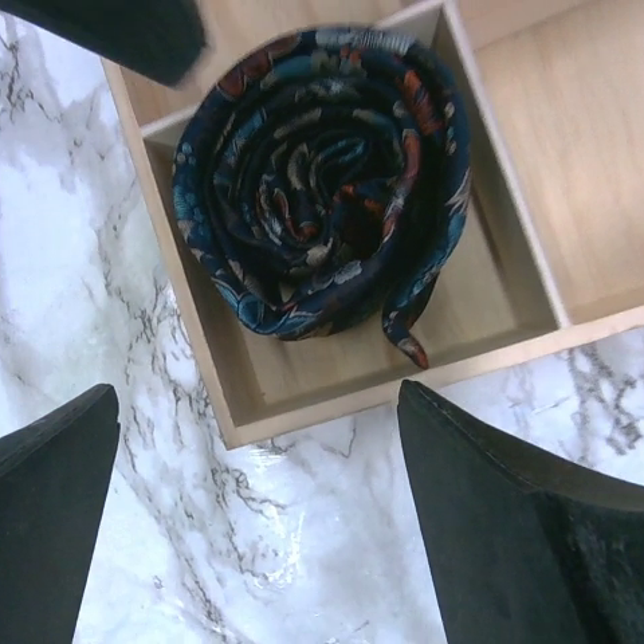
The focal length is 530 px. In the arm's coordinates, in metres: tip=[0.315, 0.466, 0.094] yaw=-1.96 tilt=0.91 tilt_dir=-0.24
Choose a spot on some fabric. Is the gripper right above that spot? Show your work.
Fabric: at (321, 161)
Where the gripper would land: (295, 376)
Offset right in the image ≈ 0.016 m
Offset up in the image ≈ 0.075 m
Image right, in the arm's axes = (cos(yaw), sin(yaw)) = (cos(-1.96), sin(-1.96)) = (-0.379, -0.925)
Image up, in the arm's axes = (-sin(yaw), cos(yaw)) = (0.925, -0.379)
Move = offset right × image right + offset up × image up = 0.016 × (-0.379, -0.925) + 0.075 × (0.925, -0.379) = (0.063, -0.043) m
New position = tip + move = (0.315, 0.466) + (0.063, -0.043) = (0.378, 0.423) m
Length of the move = √(0.063² + (-0.043)²) = 0.076 m
Lined up (within 0.02 m)? 0.076 ≥ 0.02, so no
